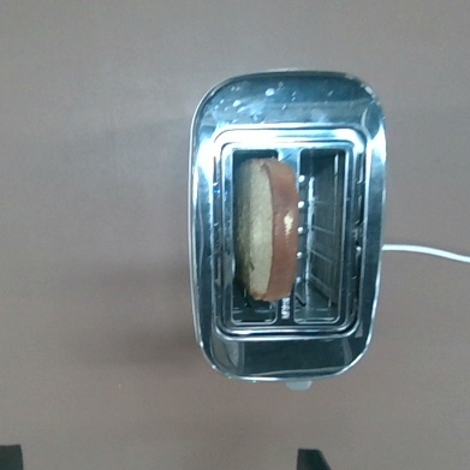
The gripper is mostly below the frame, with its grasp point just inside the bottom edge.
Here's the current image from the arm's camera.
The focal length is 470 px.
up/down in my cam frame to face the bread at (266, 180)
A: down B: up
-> B: up
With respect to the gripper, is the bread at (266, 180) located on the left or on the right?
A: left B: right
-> B: right
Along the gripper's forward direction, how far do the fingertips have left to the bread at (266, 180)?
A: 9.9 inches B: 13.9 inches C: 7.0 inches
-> C: 7.0 inches
